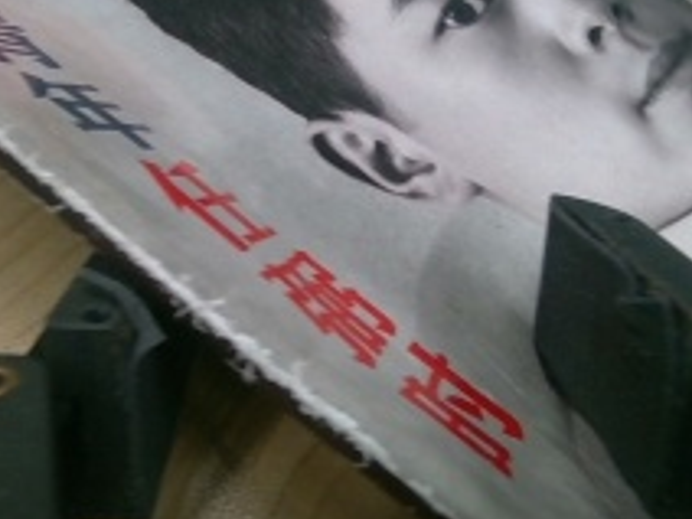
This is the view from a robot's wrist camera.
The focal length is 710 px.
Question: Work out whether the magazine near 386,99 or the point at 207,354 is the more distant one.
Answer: magazine near 386,99

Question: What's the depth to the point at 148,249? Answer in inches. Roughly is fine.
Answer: 3

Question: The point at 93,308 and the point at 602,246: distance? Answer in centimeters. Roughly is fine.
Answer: 6

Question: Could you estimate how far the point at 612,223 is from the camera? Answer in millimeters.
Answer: 87

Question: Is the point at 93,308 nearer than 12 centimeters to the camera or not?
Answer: Yes.

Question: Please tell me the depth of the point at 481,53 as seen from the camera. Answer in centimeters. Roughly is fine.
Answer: 13

